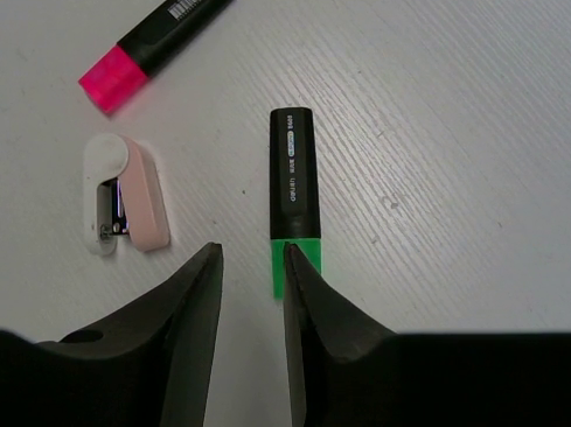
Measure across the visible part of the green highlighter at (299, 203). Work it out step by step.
Real size ≈ 2.6 cm
Endpoints: (270, 203), (318, 203)
Size in pixels = 318 − 270 = 48 px
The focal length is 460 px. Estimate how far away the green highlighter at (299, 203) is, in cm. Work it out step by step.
Depth = focal length × real size ÷ size in pixels = 460 × 2.6 ÷ 48 = 24.9 cm
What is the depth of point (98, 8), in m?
0.283
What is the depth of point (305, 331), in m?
0.082
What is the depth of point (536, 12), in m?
0.258
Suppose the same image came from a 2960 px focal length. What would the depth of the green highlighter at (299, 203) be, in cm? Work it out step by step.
Depth = focal length × real size ÷ size in pixels = 2960 × 2.6 ÷ 48 = 160.3 cm
